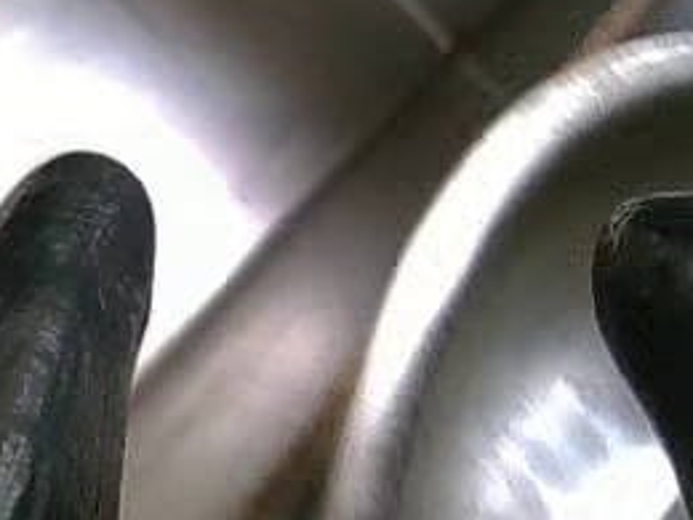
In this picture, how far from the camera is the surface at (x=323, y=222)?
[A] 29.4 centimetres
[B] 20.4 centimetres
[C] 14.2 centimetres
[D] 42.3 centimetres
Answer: [D] 42.3 centimetres
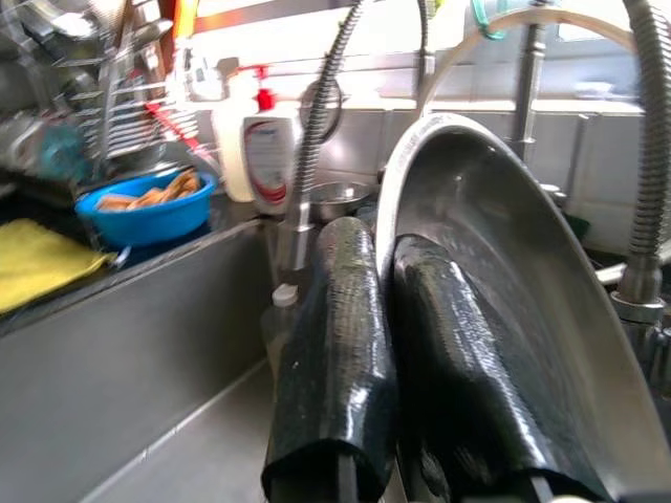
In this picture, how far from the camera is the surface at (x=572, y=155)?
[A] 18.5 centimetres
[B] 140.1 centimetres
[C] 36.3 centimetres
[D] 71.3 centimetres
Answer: [C] 36.3 centimetres
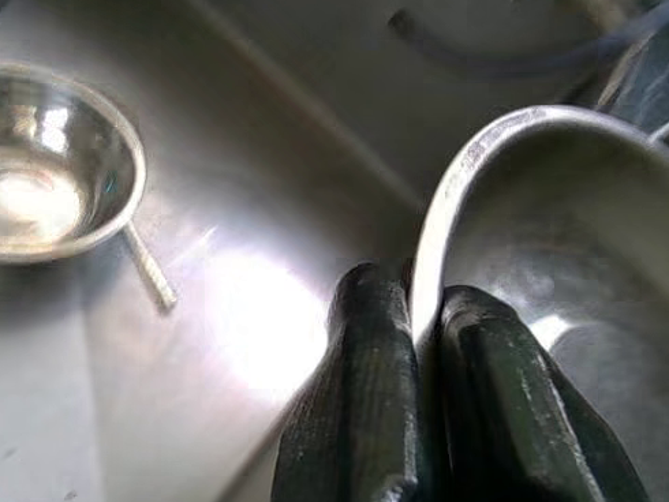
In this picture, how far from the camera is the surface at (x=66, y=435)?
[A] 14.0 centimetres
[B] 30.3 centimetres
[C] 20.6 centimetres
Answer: [B] 30.3 centimetres
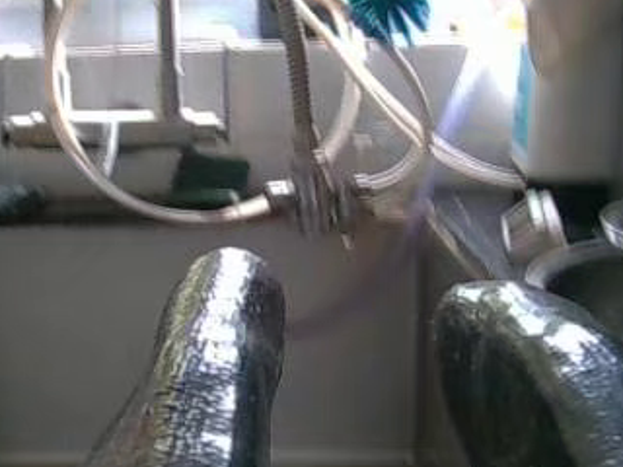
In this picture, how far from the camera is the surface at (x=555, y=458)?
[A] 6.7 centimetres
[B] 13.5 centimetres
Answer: [A] 6.7 centimetres
